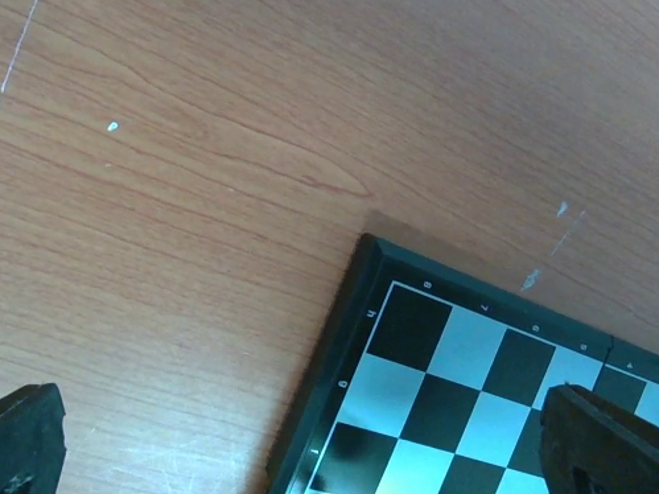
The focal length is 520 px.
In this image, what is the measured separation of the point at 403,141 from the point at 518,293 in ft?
0.322

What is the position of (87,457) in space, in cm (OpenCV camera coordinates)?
(-9.8, 8.5, 20.5)

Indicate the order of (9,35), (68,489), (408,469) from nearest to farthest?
(9,35) < (68,489) < (408,469)

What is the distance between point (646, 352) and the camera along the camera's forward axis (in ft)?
0.906

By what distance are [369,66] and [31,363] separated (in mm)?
181

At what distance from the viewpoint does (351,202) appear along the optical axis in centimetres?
22.6

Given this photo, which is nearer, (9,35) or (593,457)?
(593,457)

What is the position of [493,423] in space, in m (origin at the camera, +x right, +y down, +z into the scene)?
(0.077, 0.083, 0.249)

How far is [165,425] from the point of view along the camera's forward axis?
0.701 ft

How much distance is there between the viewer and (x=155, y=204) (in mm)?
198

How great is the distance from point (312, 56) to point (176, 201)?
0.266 ft

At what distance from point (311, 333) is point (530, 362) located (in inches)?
4.19

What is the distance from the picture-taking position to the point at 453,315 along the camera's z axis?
0.232 meters

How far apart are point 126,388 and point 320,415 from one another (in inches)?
3.16

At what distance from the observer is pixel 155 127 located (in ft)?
0.634

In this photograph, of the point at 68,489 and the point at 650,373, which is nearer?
the point at 68,489

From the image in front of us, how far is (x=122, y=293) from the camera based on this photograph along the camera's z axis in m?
0.199

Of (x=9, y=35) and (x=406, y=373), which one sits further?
(x=406, y=373)

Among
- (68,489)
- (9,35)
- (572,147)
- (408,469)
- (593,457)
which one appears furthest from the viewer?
(572,147)

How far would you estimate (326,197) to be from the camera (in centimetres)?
22.1

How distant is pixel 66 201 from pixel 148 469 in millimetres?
116

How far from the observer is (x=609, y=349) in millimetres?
266

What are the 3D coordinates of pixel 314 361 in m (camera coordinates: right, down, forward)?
(-0.007, 0.049, 0.226)
